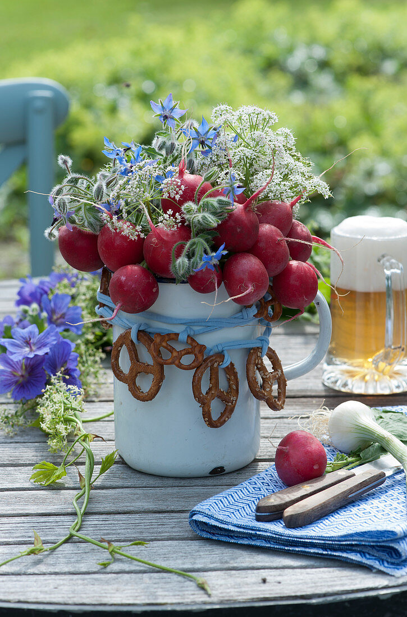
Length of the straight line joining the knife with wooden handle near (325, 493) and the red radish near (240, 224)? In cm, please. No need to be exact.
22 cm
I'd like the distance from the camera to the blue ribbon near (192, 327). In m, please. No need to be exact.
0.86 m
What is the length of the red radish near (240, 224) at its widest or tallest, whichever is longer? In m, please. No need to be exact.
0.08 m
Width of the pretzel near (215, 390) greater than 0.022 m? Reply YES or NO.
YES
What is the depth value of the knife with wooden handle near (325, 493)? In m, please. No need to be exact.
0.83 m
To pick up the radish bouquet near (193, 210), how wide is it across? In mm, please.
218 mm
